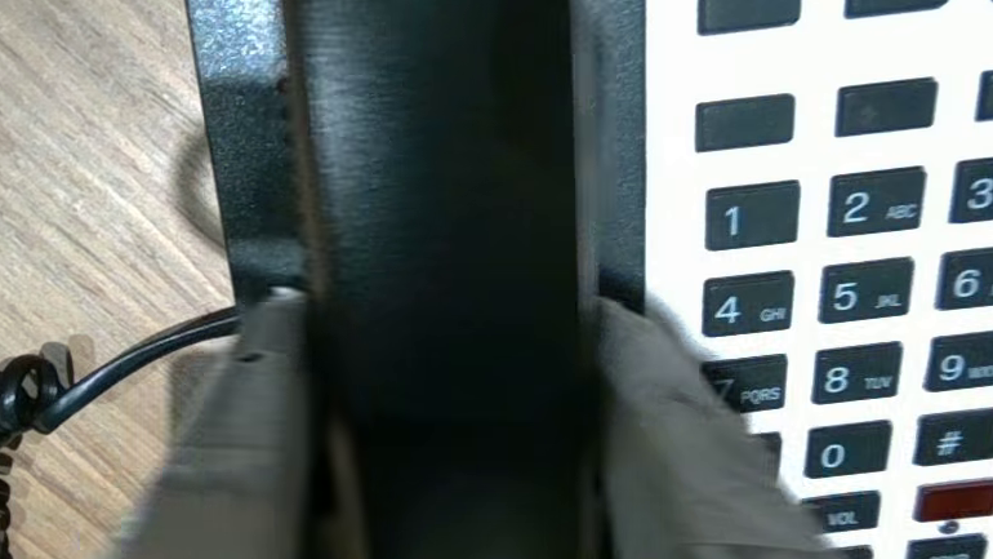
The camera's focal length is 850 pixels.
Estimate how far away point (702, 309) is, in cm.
15.5
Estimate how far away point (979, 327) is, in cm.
15.8
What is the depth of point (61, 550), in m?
0.211
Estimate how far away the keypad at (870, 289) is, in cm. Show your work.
Real span ≈ 1.6 cm
Opposite edges: (822, 295), (909, 286)
Apparent span = √((909 − 822)² + (295 − 286)²) = 87 px
Depth = focal length × real span / apparent span = 850 × 1.6 / 87 = 15.6 cm
